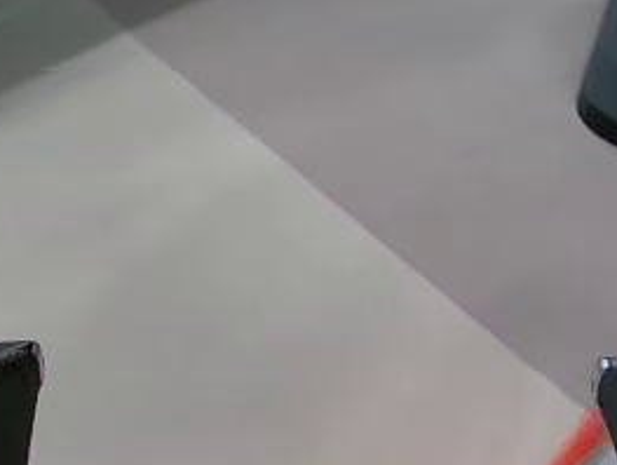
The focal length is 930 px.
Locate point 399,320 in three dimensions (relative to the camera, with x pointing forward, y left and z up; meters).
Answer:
(0.326, -0.032, -0.031)

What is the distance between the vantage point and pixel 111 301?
324mm

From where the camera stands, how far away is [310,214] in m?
0.369

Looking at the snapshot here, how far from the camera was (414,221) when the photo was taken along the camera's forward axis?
1.213ft

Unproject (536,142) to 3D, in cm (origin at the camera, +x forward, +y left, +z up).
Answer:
(41.5, -9.8, 3.8)

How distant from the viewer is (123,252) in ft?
1.134

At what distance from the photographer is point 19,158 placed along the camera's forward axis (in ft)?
1.269

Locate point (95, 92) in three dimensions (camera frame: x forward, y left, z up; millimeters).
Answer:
(426, 97, 63)

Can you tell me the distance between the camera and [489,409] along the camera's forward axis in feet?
0.976

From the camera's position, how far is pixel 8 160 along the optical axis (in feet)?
1.262

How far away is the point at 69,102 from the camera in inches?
16.54

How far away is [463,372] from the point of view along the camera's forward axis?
1.014ft
